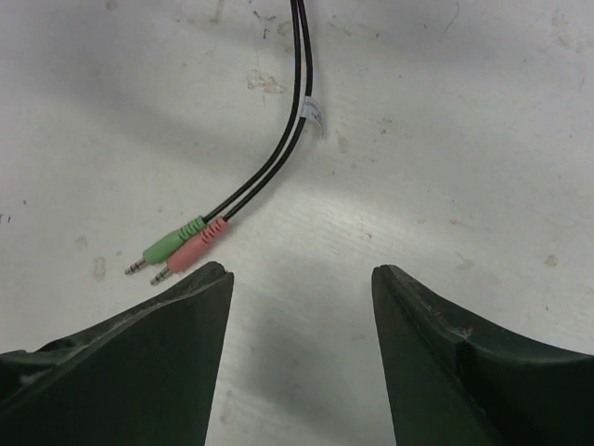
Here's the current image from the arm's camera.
> Find the distance between point (x=92, y=258) and the camera.
About 202 millimeters.
> Distance from point (x=285, y=418) to point (x=147, y=124)?
Roughly 158 millimeters.
> Point (x=456, y=411) vs point (x=147, y=124): is the first one nearer the camera? Reply YES or NO.
YES
> How far from the camera would you say point (x=285, y=418) is?
Maybe 178 millimeters.
> How far from the camera would you say point (x=144, y=382) is?
Approximately 74 millimeters.
> Range to point (x=455, y=181)?
184 millimeters.
> How far off is point (x=8, y=326) from whoever took this picture?
Looks like 202 millimeters.
